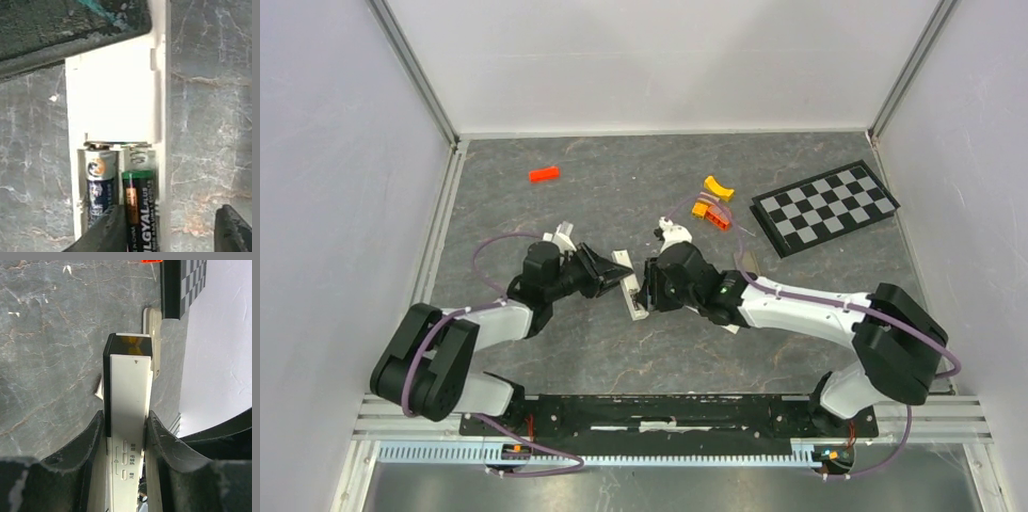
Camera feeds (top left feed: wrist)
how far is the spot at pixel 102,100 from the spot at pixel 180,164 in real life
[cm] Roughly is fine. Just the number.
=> 11
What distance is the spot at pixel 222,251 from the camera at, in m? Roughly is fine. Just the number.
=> 0.12
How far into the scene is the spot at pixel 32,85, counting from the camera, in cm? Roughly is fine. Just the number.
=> 29
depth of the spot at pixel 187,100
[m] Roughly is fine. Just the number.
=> 0.24
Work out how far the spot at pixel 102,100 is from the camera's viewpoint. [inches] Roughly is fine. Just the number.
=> 6
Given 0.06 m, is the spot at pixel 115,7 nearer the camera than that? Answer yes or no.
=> no
